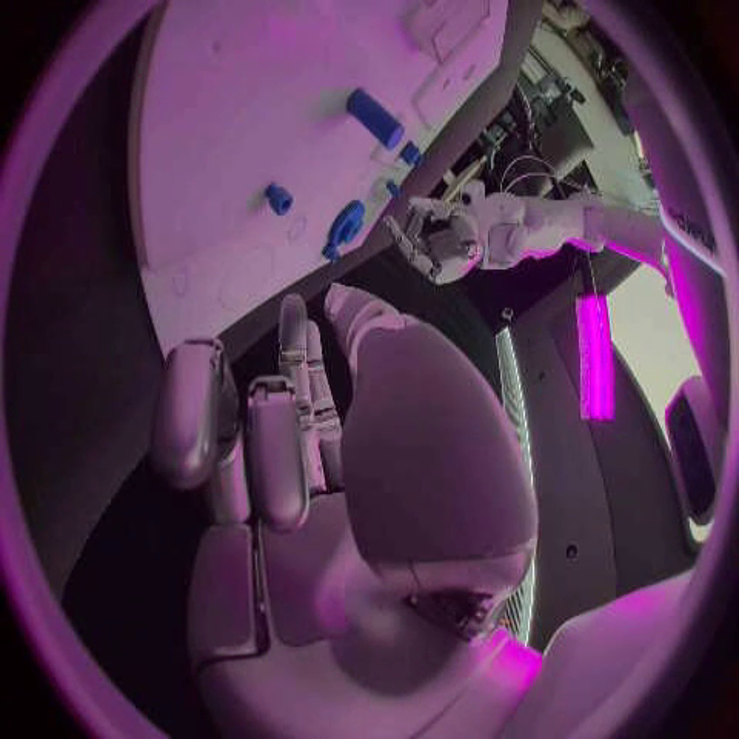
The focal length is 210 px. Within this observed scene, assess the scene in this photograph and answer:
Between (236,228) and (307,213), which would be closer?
(236,228)

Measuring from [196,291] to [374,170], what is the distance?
0.739ft

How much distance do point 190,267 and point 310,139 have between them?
0.108 meters

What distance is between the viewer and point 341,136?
127 mm

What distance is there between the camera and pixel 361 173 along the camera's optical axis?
7.73 inches

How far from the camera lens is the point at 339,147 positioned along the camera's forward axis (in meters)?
0.137

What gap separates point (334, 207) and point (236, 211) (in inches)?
5.33

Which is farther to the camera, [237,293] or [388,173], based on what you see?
[388,173]

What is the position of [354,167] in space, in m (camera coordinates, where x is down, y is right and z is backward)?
(-0.168, -0.011, -0.178)

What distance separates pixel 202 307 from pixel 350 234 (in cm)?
20.2

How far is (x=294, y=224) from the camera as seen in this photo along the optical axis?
176 mm

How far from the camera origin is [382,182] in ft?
0.853

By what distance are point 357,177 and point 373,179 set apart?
1.75 inches

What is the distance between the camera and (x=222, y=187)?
0.084 m

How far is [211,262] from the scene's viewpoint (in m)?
0.118

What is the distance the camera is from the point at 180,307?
0.115 m

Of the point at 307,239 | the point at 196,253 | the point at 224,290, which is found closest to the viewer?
the point at 196,253

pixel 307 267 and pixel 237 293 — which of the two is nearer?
pixel 237 293

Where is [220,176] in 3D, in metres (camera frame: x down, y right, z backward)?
(-0.084, -0.079, -0.078)

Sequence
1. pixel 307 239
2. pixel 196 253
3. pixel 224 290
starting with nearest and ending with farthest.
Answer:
pixel 196 253 → pixel 224 290 → pixel 307 239

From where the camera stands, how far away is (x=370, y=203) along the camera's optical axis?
29.5 cm

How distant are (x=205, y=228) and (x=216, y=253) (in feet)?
0.078

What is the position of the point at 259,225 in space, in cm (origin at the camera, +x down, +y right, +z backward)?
(-9.0, -8.4, -13.6)
